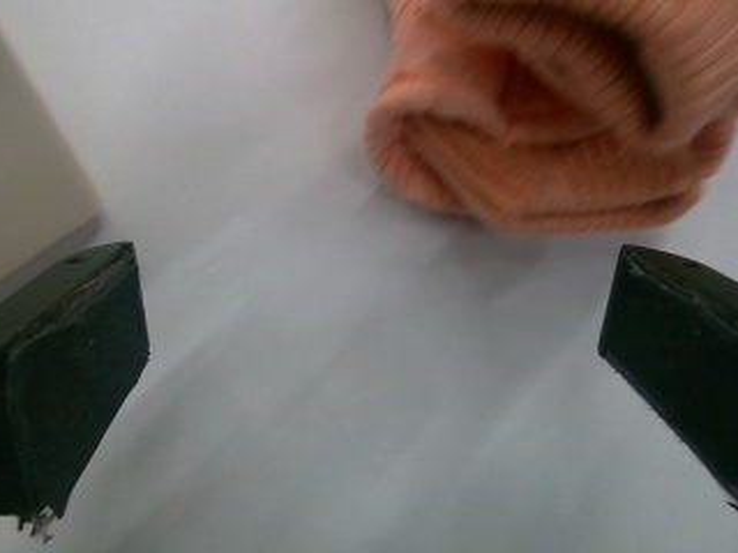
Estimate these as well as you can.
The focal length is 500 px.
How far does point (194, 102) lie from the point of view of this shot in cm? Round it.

16 centimeters

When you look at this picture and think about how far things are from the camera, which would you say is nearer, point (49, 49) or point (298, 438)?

point (298, 438)

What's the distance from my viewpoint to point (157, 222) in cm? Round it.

14 centimeters

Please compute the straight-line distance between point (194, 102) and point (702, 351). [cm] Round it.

15 centimeters

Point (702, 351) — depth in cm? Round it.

7 centimeters

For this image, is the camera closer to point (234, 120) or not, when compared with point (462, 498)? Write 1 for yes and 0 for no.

0

